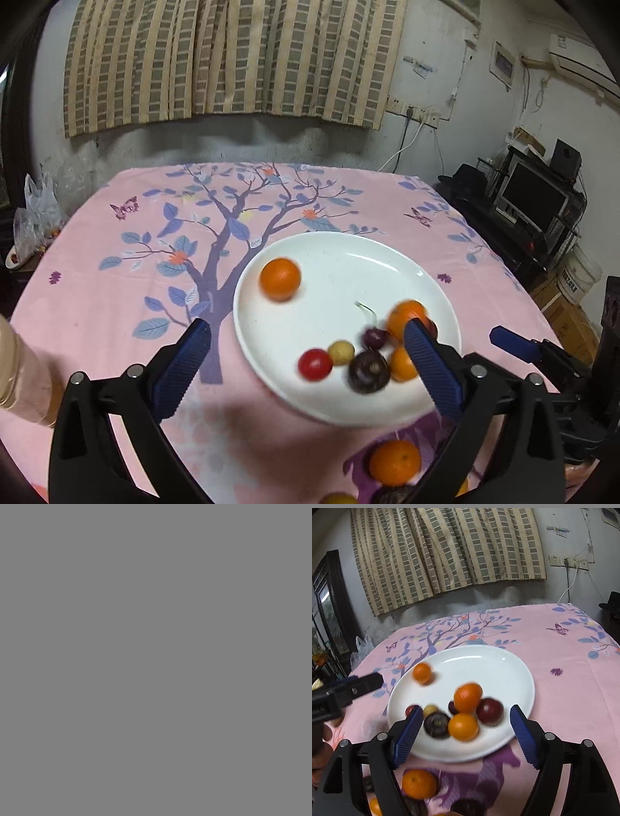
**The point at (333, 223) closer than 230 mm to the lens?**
Nope.

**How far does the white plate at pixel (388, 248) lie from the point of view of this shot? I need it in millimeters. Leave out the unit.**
332

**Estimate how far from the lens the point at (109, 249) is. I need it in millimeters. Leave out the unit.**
268

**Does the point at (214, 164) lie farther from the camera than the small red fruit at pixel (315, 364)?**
Yep.

